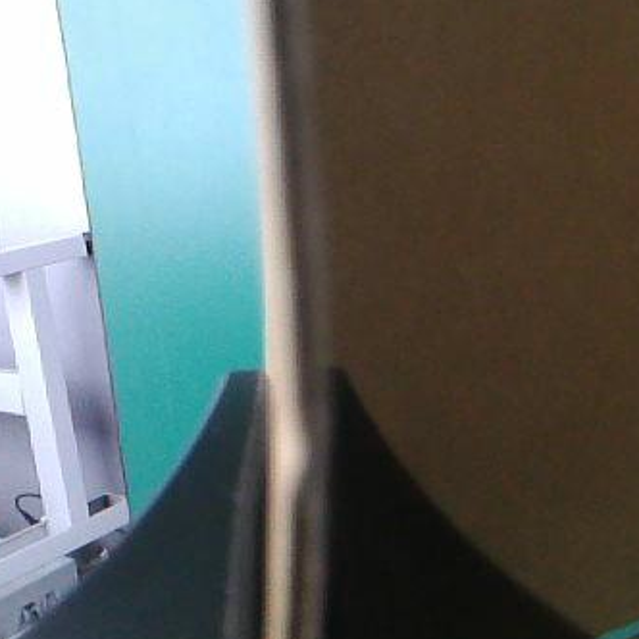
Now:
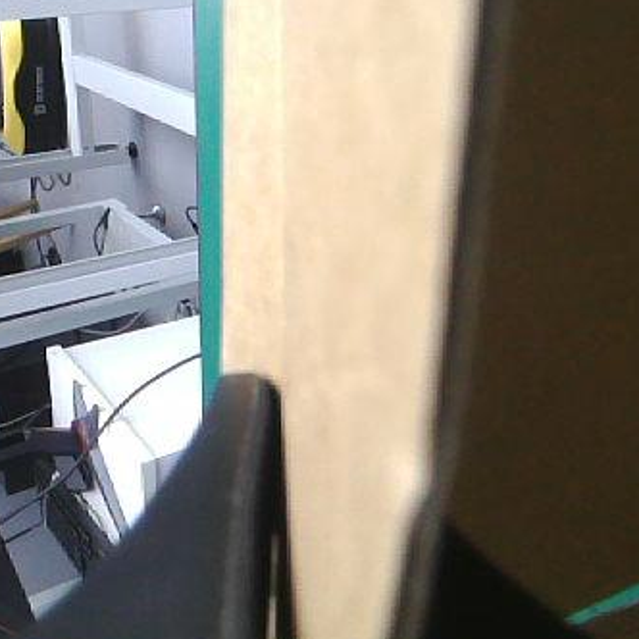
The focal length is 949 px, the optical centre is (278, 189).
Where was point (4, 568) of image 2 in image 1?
out of view
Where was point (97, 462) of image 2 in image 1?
out of view
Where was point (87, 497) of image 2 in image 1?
out of view
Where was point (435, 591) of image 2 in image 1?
on the gripper
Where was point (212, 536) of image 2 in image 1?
on the gripper
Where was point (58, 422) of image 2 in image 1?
out of view
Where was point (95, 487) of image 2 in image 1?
out of view
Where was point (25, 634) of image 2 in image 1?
on the gripper
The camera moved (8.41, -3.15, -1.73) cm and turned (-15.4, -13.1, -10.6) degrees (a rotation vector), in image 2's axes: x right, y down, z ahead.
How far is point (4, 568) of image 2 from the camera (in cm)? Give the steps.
In image 1: out of view, so can't triangulate
Depth ≈ 124.7 cm
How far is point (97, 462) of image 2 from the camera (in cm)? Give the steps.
In image 1: out of view, so can't triangulate
Depth ≈ 154.3 cm
